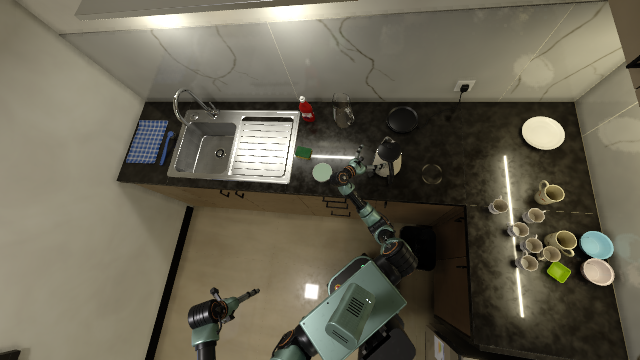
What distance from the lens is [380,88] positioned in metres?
1.532

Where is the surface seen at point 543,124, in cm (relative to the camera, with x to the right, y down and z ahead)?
(121.8, -30.3, 142.9)

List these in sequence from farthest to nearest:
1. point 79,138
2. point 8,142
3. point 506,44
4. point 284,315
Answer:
point 284,315 > point 79,138 > point 8,142 > point 506,44

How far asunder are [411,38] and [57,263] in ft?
7.252

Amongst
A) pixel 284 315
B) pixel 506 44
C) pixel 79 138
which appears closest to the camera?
pixel 506 44

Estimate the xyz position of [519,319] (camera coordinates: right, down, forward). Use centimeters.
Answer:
(89.5, 62.6, 117.7)

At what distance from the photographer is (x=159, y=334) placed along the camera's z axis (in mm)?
2232

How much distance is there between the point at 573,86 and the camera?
1346mm

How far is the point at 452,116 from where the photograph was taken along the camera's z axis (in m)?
1.538

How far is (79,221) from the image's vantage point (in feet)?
5.166

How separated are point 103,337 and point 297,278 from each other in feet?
4.465

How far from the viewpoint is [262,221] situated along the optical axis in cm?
241.8

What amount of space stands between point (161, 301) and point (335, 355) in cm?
206.5

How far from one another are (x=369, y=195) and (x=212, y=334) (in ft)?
3.283

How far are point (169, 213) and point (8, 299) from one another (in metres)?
1.064

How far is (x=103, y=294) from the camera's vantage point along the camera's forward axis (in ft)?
5.726

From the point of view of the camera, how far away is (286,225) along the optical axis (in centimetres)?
236.9

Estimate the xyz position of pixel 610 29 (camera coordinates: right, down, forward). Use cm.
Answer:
(115.2, -59.7, 103.9)

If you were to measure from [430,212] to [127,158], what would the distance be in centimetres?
209.6

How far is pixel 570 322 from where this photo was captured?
1.144 m

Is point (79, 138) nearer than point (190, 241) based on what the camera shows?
Yes

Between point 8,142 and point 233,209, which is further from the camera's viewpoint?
point 233,209

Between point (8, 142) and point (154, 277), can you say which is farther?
point (154, 277)
